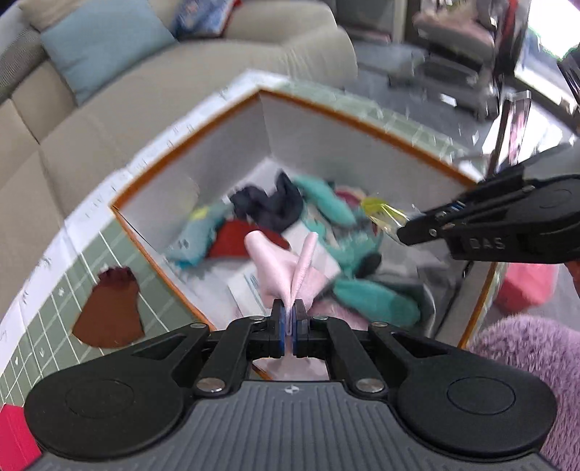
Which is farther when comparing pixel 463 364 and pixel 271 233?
pixel 271 233

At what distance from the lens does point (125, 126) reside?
1.614ft

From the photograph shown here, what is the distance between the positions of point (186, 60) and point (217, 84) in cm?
24.5

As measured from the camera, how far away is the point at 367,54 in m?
1.381

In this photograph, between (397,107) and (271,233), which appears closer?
(271,233)

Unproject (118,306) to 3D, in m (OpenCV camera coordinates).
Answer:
(-0.214, 0.080, 0.279)

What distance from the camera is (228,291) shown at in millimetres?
278

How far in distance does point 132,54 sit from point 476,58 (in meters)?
1.406

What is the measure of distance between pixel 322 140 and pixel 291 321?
22.2cm

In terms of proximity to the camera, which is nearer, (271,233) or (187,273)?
(271,233)

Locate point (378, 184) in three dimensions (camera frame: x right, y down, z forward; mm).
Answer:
(94, -60, 274)

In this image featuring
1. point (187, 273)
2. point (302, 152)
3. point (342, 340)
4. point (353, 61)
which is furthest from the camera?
point (353, 61)

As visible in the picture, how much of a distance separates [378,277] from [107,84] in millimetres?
999

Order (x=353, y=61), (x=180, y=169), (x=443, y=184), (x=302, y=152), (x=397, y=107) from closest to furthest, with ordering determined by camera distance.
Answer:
(x=443, y=184) → (x=180, y=169) → (x=302, y=152) → (x=353, y=61) → (x=397, y=107)

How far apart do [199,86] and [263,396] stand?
0.658 meters

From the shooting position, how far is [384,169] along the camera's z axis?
0.826ft

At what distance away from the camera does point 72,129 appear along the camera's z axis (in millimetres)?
543

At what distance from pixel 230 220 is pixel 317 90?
1.140ft

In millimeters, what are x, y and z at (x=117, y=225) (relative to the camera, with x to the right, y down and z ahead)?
(-264, -23, 350)

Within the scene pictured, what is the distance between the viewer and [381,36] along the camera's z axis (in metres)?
1.489

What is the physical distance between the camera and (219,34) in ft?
2.449

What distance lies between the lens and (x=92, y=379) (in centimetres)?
5.1

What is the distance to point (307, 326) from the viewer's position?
10.7 centimetres
